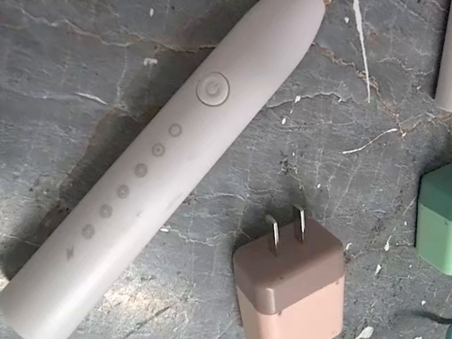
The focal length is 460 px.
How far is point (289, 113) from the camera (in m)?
0.18
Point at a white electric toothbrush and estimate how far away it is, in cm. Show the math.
Pixel: (176, 145)
Edge pixels: (214, 49), (270, 98)
Span in the image = √((270 − 214)² + (98 − 49)²) = 74 px
Actual span ≈ 2.3 cm
Depth = focal length × actual span ÷ span in the image = 460 × 2.3 ÷ 74 = 14.3 cm
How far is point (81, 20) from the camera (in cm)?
13.6
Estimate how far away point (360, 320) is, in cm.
24.9
